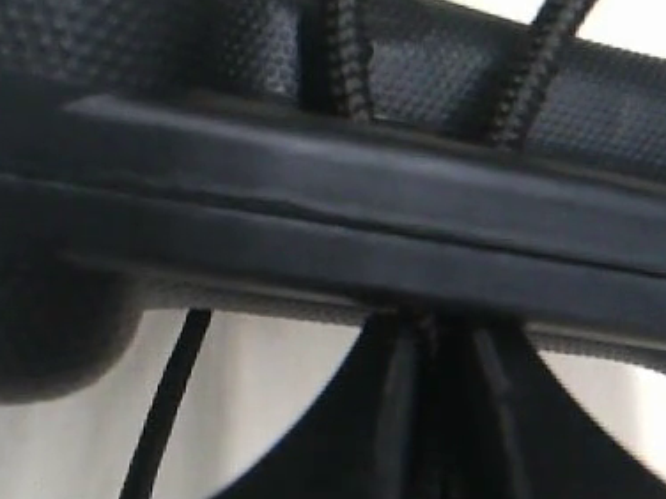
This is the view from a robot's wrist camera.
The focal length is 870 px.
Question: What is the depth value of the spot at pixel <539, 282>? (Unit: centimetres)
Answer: 9.6

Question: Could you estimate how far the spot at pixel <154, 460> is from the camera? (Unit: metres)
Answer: 0.276

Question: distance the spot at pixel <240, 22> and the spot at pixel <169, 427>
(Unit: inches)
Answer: 7.8

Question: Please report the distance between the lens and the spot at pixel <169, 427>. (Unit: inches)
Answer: 11.0

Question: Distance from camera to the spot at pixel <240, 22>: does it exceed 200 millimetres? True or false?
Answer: false

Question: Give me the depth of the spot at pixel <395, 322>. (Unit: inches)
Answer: 4.4

